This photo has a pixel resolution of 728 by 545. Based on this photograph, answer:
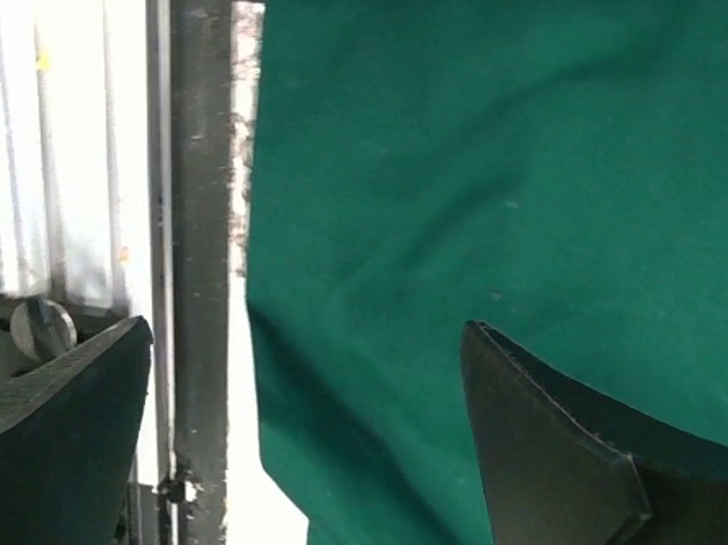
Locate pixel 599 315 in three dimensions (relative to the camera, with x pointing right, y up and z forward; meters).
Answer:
(0.087, -0.016, 0.240)

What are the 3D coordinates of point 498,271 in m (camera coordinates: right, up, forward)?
(0.050, 0.000, 0.241)

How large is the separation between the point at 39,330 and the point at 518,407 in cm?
23.7

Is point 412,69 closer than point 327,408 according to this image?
Yes

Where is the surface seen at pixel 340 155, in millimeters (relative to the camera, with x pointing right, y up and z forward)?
(-9, 44, 238)

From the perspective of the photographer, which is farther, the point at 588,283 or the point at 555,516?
the point at 588,283

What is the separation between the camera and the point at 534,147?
0.744 feet

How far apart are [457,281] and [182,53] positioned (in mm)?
138

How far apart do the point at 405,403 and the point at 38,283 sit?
168 millimetres

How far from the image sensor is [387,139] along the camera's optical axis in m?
0.23

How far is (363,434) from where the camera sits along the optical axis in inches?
10.35

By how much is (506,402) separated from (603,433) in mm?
29

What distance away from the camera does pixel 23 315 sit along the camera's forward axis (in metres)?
0.27

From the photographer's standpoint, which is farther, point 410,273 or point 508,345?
point 410,273

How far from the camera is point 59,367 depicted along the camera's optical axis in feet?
0.36

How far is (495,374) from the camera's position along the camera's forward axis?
0.397 ft

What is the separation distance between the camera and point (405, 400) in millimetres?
259

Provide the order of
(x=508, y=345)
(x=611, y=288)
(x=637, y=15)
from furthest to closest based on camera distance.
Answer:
(x=611, y=288), (x=637, y=15), (x=508, y=345)

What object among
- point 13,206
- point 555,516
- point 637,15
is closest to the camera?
point 555,516

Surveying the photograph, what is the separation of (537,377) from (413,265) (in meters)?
0.14

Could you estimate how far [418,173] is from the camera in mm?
236

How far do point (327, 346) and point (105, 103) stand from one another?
0.13 m

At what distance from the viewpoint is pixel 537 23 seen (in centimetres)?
21.7
